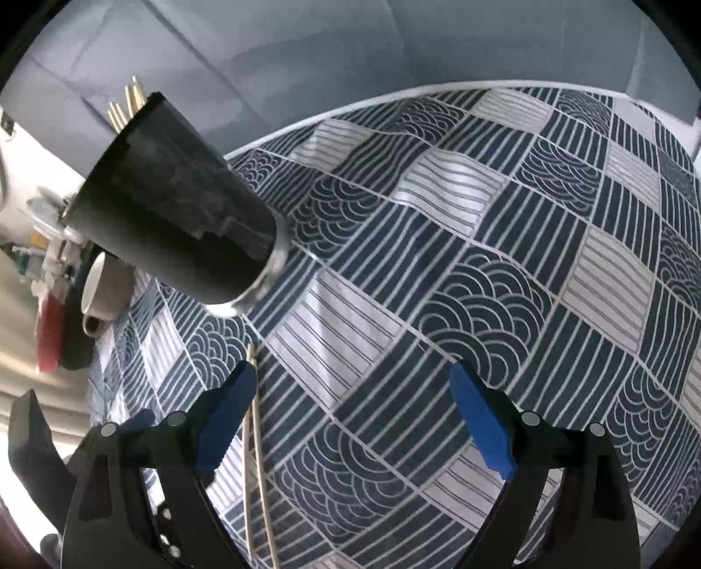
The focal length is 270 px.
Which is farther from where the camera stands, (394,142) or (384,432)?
(394,142)

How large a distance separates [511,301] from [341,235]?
0.134 metres

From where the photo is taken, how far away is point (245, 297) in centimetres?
21.5

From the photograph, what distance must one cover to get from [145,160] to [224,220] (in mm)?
70

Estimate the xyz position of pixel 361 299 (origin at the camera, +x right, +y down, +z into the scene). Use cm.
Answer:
(0.8, 0.5, 18.3)

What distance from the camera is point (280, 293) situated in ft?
0.689

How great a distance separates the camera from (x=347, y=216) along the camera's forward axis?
0.705 ft

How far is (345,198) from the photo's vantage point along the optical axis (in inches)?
8.80

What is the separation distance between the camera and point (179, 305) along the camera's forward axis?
0.256 metres

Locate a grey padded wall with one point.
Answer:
[351,44]

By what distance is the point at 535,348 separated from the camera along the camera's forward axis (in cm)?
13.0

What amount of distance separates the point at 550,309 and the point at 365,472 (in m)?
0.153

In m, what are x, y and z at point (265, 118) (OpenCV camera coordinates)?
(-0.108, -0.225, 0.286)

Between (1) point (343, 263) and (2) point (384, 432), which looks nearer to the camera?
(2) point (384, 432)

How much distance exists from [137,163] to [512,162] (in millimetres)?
267

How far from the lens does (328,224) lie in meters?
0.218

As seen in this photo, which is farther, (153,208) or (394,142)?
(394,142)

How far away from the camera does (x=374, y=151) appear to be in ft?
0.768
